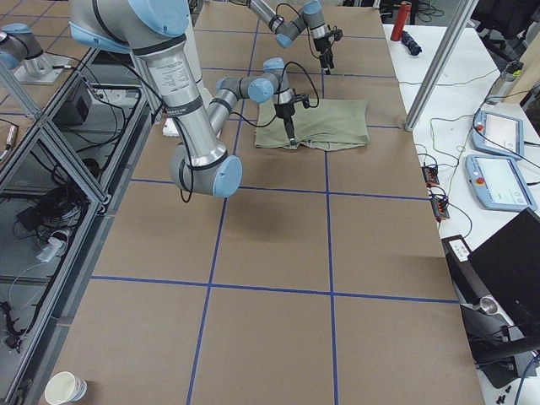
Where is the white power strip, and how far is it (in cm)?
(54, 245), 184.6 cm
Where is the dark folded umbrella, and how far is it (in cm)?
(414, 48), 196.9 cm
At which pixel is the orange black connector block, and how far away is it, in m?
(430, 172), 1.382 m
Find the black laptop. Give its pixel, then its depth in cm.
(509, 262), 86.9 cm
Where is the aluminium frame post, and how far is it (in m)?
(434, 79), 1.205 m
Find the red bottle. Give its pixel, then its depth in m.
(403, 14), 1.953 m
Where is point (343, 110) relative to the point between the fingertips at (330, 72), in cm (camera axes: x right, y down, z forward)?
5.7, 20.2, -4.2
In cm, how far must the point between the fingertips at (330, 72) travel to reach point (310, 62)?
25.9
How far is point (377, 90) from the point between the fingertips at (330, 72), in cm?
27.6
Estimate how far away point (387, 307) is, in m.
0.984
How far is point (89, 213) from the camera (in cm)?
202.3
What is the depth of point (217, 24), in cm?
199.6
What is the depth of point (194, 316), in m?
0.967
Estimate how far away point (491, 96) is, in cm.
167.3
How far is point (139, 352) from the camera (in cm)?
90.6
